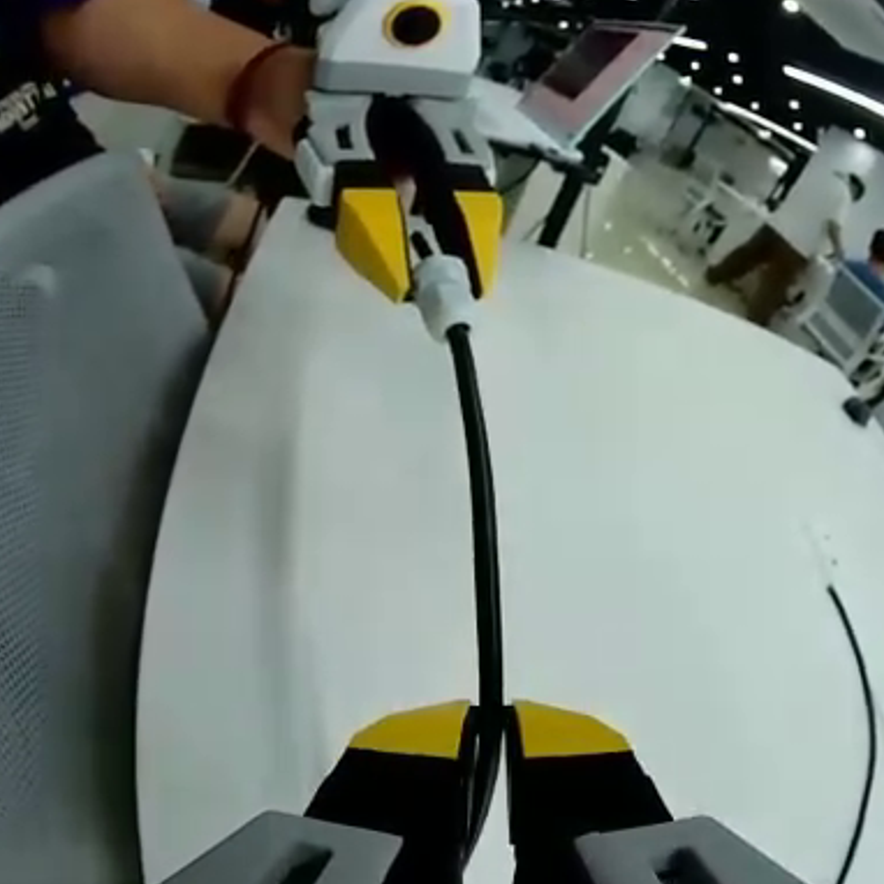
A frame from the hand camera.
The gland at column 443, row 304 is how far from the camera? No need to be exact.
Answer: 15 centimetres
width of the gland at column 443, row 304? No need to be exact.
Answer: 2 centimetres
